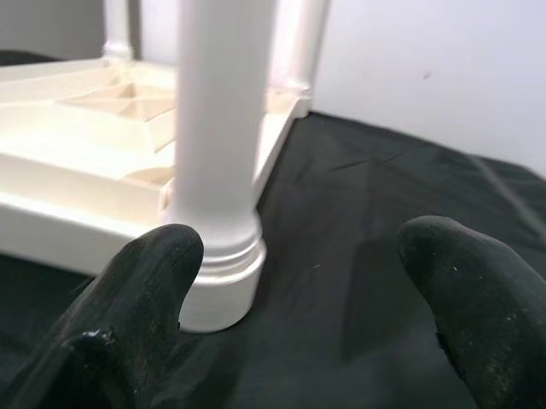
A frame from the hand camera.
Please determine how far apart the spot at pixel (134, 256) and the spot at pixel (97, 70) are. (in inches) approximately 22.8 in
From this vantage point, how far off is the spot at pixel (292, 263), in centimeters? approximately 23.4 cm
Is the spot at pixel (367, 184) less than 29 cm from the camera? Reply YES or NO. NO
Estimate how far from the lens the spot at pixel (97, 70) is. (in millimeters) approximately 546 mm
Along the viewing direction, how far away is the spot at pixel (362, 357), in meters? approximately 0.170 m
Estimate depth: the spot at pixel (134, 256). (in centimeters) approximately 7.3 cm
